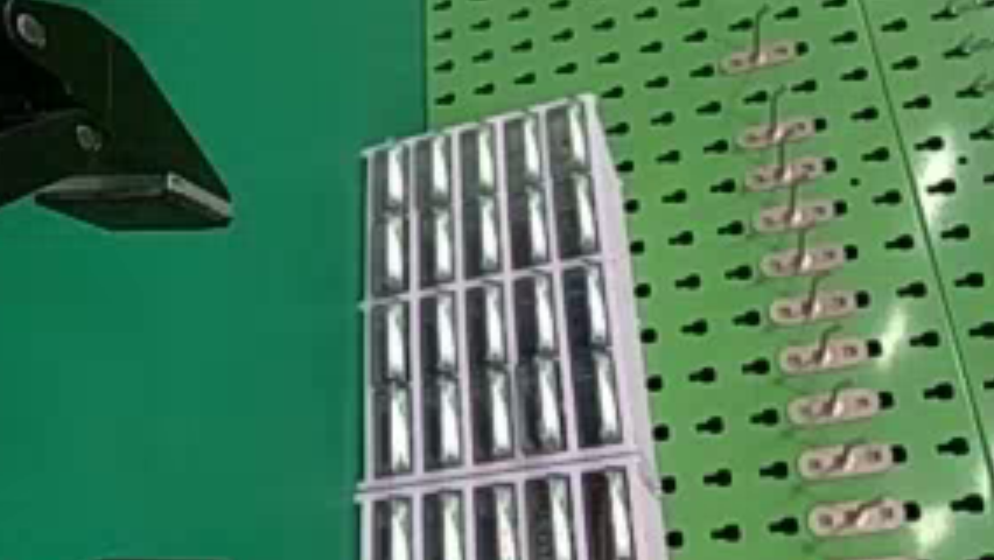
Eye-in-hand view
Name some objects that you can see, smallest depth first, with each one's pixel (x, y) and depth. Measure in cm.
1. beige hook plate: [880, 512], 63.5 cm
2. beige hook plate: [838, 460], 65.7 cm
3. beige hook plate: [845, 404], 67.1 cm
4. beige hook plate: [848, 351], 68.5 cm
5. beige hook plate: [824, 306], 70.4 cm
6. beige hook plate: [820, 257], 72.0 cm
7. beige hook plate: [778, 218], 74.2 cm
8. beige hook plate: [803, 169], 75.2 cm
9. beige hook plate: [789, 131], 77.0 cm
10. beige hook plate: [785, 50], 80.1 cm
11. metal pegboard hook: [761, 54], 80.7 cm

